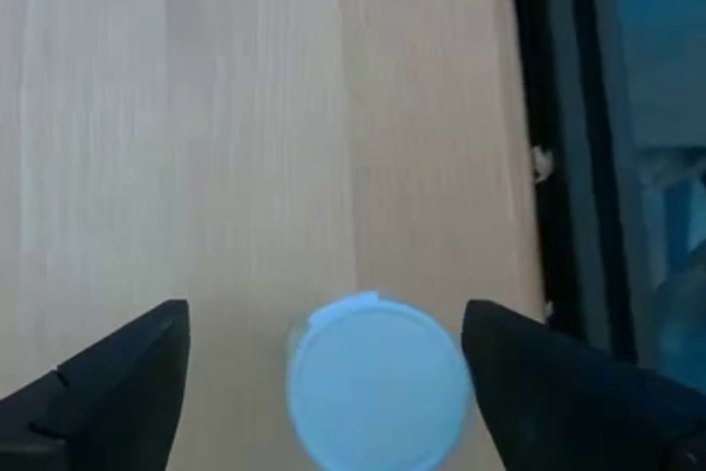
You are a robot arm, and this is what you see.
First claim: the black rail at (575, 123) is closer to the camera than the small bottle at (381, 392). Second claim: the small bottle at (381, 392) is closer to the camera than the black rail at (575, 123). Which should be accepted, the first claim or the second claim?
the second claim
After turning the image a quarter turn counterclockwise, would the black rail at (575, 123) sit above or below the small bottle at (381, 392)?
above
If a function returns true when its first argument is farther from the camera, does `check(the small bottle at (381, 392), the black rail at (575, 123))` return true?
no
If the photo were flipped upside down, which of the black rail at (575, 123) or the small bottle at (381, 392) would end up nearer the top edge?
the small bottle
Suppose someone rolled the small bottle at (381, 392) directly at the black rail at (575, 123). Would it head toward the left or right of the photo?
right
